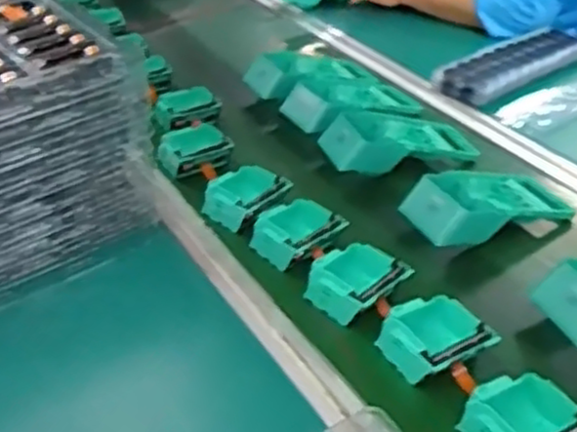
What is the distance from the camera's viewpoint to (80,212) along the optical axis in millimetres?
695

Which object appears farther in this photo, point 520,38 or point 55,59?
point 520,38

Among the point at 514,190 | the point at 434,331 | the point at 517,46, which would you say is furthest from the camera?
the point at 517,46

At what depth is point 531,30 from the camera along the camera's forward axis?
1204 mm

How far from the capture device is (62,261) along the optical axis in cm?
70.3

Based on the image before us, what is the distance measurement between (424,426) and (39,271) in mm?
387

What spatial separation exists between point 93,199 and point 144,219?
2.67 inches

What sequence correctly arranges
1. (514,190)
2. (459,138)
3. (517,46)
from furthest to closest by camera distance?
(517,46), (459,138), (514,190)

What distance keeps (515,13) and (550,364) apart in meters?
0.732

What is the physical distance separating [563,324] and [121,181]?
1.428ft

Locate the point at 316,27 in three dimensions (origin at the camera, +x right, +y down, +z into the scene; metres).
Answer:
(0.049, -0.342, 1.298)

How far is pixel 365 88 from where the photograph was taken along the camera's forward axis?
105.0cm

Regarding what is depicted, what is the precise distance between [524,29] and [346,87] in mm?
370

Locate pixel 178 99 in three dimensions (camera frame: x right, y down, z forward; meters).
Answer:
(-0.150, -0.156, 0.950)

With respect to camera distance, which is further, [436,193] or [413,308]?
[436,193]

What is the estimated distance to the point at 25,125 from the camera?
0.614 m

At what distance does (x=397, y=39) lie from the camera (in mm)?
1364

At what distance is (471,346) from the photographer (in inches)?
24.25

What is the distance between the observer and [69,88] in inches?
24.76

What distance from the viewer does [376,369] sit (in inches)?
25.05

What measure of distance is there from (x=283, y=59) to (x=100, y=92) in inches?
19.08

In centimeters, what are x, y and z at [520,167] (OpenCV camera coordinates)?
(30.1, -6.4, 95.5)

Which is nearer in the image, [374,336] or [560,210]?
[374,336]
